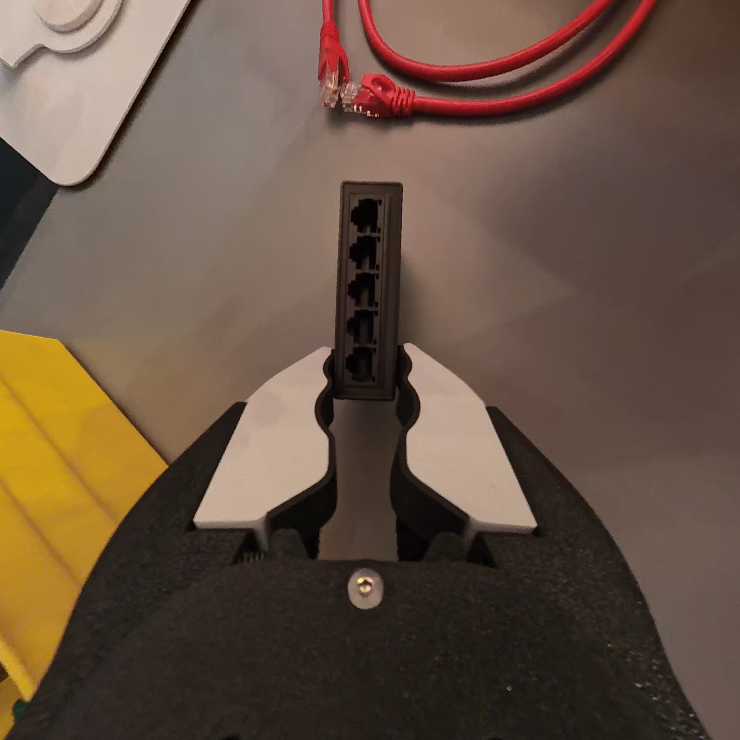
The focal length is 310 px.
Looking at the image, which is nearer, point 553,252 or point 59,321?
point 553,252

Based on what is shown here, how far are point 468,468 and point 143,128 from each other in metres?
0.284

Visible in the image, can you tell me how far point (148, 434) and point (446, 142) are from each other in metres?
0.249

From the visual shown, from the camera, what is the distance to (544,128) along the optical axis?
6.07 inches

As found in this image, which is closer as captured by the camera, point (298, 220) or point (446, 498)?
point (446, 498)

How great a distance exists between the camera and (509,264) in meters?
0.157

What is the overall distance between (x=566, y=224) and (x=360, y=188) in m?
0.106

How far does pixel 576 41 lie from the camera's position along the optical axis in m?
0.151

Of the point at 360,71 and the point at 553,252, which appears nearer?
the point at 553,252

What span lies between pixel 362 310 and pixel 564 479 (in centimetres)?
8.2

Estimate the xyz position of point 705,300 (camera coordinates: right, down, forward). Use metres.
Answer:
(0.151, -0.031, 0.140)

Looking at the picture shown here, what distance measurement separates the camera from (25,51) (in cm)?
21.6

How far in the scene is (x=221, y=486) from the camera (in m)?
0.069

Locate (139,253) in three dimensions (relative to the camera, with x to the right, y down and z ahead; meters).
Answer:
(-0.153, -0.077, 0.206)

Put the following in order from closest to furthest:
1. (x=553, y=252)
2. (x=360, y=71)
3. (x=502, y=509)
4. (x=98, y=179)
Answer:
(x=502, y=509) < (x=553, y=252) < (x=360, y=71) < (x=98, y=179)

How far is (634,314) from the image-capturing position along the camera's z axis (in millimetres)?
146

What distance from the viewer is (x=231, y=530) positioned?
0.061 metres

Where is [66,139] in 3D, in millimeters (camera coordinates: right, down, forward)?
(-209, -159, 214)

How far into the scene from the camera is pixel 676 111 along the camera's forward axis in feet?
0.466

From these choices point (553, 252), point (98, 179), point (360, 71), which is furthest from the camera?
point (98, 179)

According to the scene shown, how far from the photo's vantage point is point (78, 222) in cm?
21.7

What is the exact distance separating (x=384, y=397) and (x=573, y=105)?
6.73 inches

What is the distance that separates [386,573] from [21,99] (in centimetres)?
38.1
